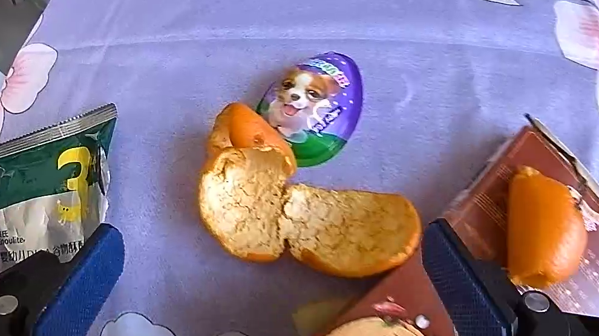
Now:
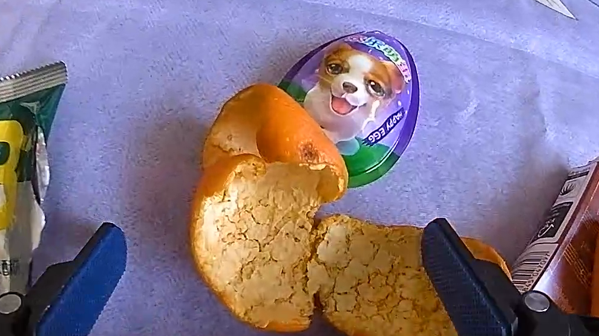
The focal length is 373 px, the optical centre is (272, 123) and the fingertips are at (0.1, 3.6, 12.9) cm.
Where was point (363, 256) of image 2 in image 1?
[320, 213]
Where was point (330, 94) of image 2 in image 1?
[283, 103]
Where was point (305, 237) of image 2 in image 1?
[277, 201]
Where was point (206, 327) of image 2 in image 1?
[217, 269]
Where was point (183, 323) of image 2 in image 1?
[201, 267]
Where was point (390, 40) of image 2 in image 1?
[335, 57]
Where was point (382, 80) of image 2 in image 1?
[319, 89]
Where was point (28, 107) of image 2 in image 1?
[91, 136]
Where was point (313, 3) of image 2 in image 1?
[283, 38]
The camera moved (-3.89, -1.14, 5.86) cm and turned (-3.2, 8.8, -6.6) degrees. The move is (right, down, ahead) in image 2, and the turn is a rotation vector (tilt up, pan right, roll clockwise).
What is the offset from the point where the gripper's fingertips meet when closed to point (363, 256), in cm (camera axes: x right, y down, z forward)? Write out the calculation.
In image 1: (320, 213)
Lens distortion: small
With the camera's turn undone = (320, 213) rotated by (3.2, -8.8, 6.6) degrees = (253, 192)
Disparity in x = 253 - 363 = -110 px
Pixels from centre = 253 - 272 = -19 px
Depth = (focal length × move right - pixels from centre × move ahead) / disparity = (373 × (-3.89) - (-19) × 5.86) / (-110) = (-1450.97 - (-111.34)) / (-110) = -1339.63 / (-110) = 12.2 cm
Right of the camera ≈ 3.2 cm
Down from the camera ≈ 4.7 cm
From the fingertips = (right, down, depth) - fingertips = (3.2, 4.7, 12.2) - (0.1, 3.6, 12.9) = (3.1, 1.1, -0.7) cm
Is that point where the fingertips would close? maybe
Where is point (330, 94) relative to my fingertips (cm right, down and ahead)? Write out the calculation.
In image 1: (283, 103)
Lens distortion: small
With the camera's turn undone = (283, 103) rotated by (3.2, -8.8, 6.6) degrees = (229, 80)
Disparity in x = 229 - 330 = -101 px
Pixels from centre = 229 - 272 = -43 px
Depth = (focal length × move right - pixels from centre × move ahead) / disparity = (373 × (-3.89) - (-43) × 5.86) / (-101) = (-1450.97 - (-251.98)) / (-101) = -1198.99 / (-101) = 11.9 cm
Right of the camera = (x - centre x) × depth / focal length = (330 - 272) × 11.9 / 373 = 1.9 cm
Down from the camera = (y - centre y) × depth / focal length = (94 - 123) × 11.9 / 373 = -0.9 cm
From the fingertips = (right, down, depth) - fingertips = (1.9, -0.9, 11.9) - (0.1, 3.6, 12.9) = (1.8, -4.5, -1.0) cm
Is that point where the fingertips would close? no
